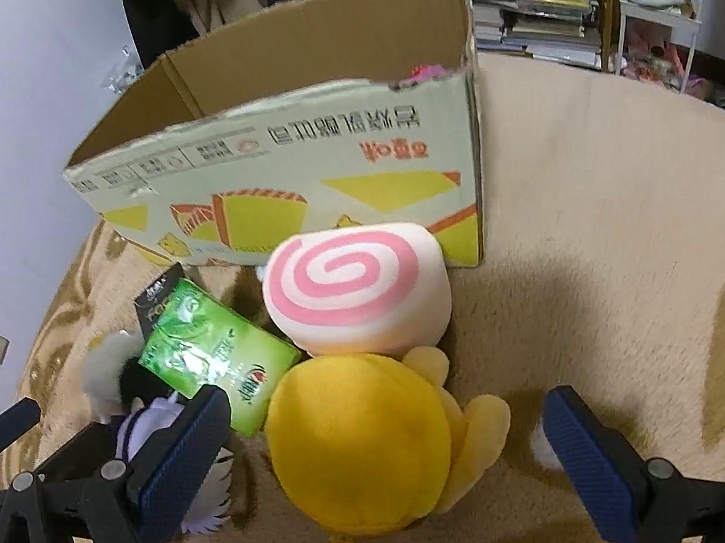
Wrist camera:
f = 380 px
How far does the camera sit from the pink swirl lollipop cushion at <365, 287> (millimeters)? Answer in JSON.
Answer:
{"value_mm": 148}
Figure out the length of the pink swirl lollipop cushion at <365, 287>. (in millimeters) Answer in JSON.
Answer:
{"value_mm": 78}
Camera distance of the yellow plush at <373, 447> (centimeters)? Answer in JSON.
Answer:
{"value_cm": 12.1}
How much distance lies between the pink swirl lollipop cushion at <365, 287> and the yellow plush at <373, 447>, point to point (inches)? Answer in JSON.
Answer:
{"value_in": 2.4}
